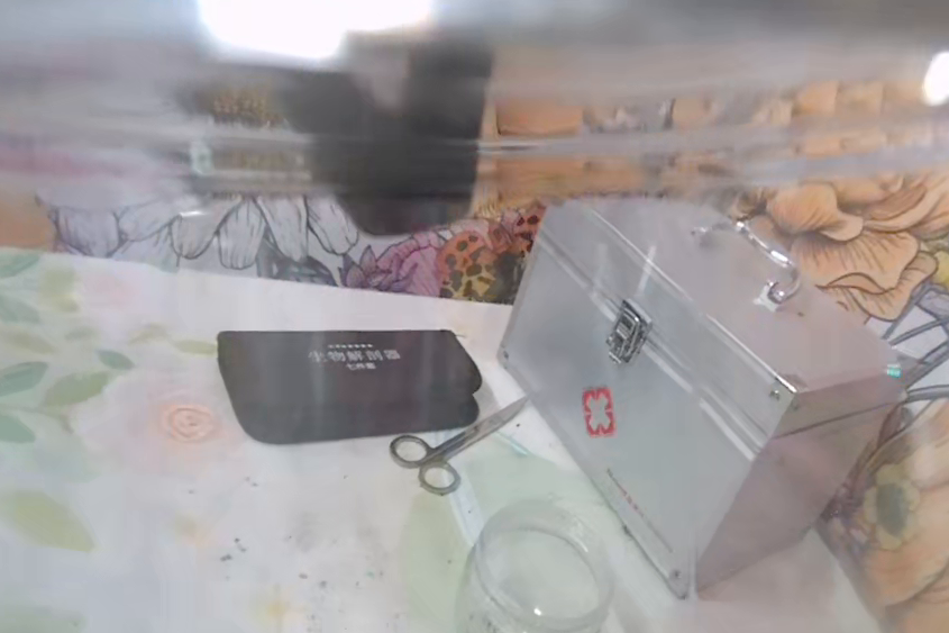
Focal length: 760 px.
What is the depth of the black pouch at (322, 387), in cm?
55.5
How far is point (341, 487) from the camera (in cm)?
46.5
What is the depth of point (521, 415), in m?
0.603
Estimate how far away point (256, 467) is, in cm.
45.4
